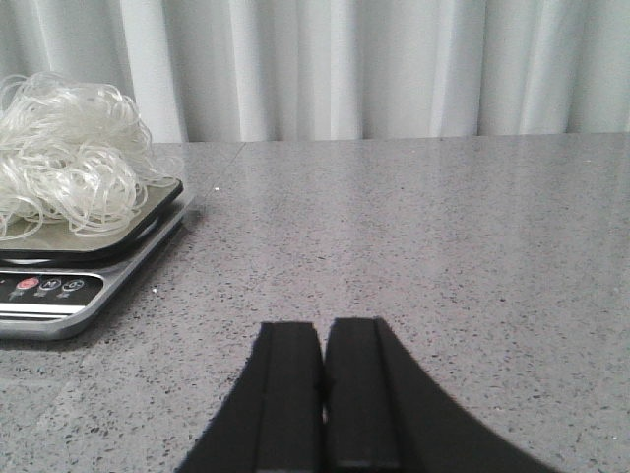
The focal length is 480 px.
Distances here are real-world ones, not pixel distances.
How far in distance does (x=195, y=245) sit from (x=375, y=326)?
303 millimetres

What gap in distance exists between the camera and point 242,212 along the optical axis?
1.482 feet

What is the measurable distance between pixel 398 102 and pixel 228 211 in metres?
0.35

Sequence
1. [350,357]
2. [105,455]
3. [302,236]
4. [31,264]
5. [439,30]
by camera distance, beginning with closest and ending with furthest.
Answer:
[350,357] < [105,455] < [31,264] < [302,236] < [439,30]

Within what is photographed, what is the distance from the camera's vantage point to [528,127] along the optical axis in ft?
2.22

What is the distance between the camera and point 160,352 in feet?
0.88

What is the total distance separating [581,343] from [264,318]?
176 mm

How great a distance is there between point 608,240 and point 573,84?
37.1 centimetres

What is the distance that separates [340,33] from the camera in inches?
25.09

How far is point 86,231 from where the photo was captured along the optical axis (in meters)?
0.34

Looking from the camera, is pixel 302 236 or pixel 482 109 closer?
pixel 302 236

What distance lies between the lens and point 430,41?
656 mm

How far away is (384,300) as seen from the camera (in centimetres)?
30.7

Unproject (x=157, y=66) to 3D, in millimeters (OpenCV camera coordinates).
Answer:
(-212, -217, 667)

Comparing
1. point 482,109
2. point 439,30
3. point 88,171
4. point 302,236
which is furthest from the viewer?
point 482,109

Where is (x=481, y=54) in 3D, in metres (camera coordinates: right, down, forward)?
(0.228, -0.228, 0.655)

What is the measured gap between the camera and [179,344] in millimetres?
274

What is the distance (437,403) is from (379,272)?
264 millimetres

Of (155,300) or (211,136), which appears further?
(211,136)

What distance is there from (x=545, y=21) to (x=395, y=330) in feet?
1.73

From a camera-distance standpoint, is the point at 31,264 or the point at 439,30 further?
the point at 439,30

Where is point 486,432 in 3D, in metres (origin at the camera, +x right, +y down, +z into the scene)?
(0.025, 0.029, 0.070)

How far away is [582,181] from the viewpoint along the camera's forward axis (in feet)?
1.61
